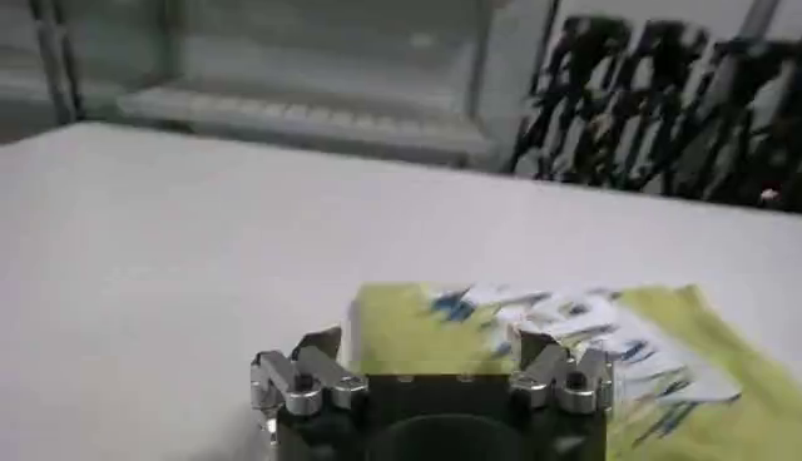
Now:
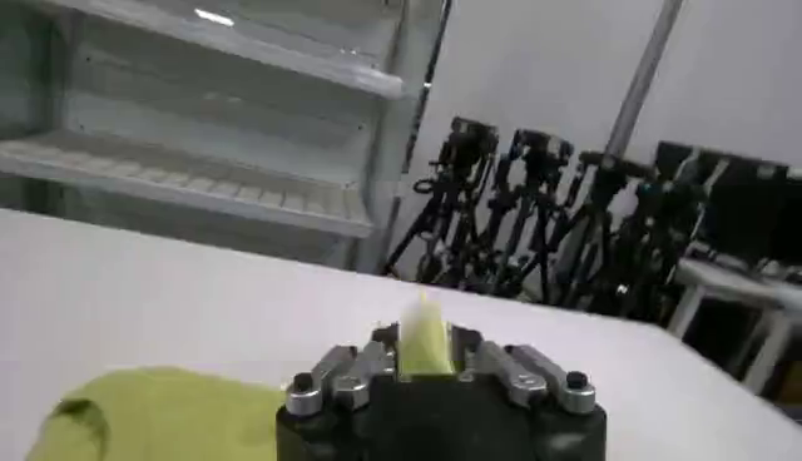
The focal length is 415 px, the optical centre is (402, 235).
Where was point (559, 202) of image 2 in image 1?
[685, 104]
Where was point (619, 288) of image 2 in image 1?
[765, 193]
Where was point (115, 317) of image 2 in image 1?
[349, 221]
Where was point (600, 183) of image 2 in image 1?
[741, 76]
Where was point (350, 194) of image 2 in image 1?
[459, 116]
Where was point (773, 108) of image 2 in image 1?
out of view
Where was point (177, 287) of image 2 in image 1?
[379, 196]
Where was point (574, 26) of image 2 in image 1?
out of view
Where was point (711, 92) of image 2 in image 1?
out of view
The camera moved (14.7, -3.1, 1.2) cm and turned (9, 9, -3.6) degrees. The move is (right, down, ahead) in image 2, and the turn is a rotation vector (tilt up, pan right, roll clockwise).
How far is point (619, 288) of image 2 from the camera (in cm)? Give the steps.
Match in image 1: (765, 193)
Lens distortion: small
Corrected for the turn = (765, 193) rotated by (-9, -9, 3.6) degrees = (663, 278)
Parallax in x = 663 - 619 = 44 px
Pixels from centre = 663 - 402 = 261 px
Depth = (focal length * move right - pixels from centre * move ahead) / parallax = (415 * 14.7 - 261 * 1.2) / 44 = (6100.5 - 313.2) / 44 = 5787.3 / 44 = 131.5 cm
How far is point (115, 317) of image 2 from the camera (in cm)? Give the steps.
Match in image 1: (349, 221)
Lens distortion: small
Corrected for the turn = (349, 221) rotated by (-9, -9, 3.6) degrees = (279, 282)
Parallax in x = 279 - 115 = 164 px
Pixels from centre = 279 - 402 = -123 px
Depth = (focal length * move right - pixels from centre * move ahead) / parallax = (415 * 14.7 - (-123) * 1.2) / 164 = (6100.5 - (-147.6)) / 164 = 6248.1 / 164 = 38.1 cm
